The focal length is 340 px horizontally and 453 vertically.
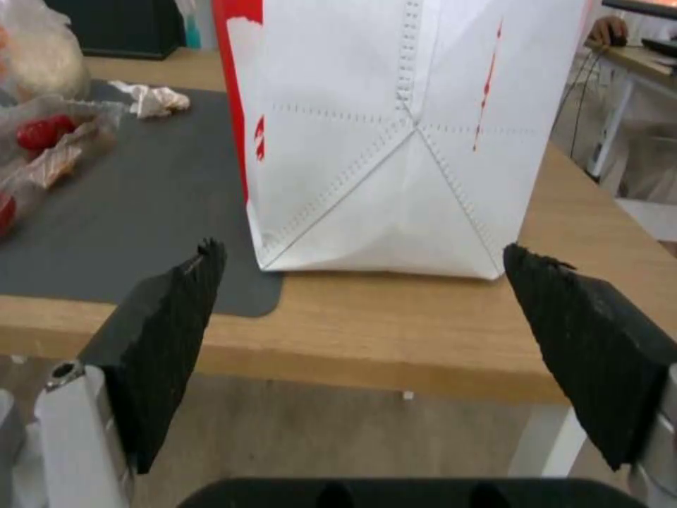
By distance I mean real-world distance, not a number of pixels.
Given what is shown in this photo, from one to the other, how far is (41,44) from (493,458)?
119.1 centimetres

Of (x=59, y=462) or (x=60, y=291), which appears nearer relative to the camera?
(x=59, y=462)

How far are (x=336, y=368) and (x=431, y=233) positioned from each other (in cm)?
10.1

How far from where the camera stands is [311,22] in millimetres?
207

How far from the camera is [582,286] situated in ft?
0.304

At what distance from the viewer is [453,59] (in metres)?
0.210

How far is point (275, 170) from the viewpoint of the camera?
241mm

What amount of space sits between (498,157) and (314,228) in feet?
0.441

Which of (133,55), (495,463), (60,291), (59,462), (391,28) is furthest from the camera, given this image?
(495,463)

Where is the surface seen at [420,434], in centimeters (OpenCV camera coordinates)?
(23.9, 40.3, 101.7)

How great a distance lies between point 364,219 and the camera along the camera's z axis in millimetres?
248

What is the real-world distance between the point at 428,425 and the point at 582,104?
4.632ft

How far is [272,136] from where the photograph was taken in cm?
23.3

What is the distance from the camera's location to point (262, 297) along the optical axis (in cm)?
26.3

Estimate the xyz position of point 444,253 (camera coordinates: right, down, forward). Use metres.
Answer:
(0.080, 0.000, 0.263)

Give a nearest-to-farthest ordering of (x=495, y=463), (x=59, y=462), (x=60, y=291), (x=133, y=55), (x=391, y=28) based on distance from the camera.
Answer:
(x=59, y=462), (x=391, y=28), (x=60, y=291), (x=133, y=55), (x=495, y=463)

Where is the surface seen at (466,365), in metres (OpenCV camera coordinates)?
(0.087, 0.058, 0.237)

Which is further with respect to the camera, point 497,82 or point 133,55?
point 133,55

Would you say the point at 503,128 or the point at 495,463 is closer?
the point at 503,128

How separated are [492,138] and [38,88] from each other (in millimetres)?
547

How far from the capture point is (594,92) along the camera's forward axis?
1.607 m

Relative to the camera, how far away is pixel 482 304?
0.274m

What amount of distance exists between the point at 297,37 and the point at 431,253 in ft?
0.483
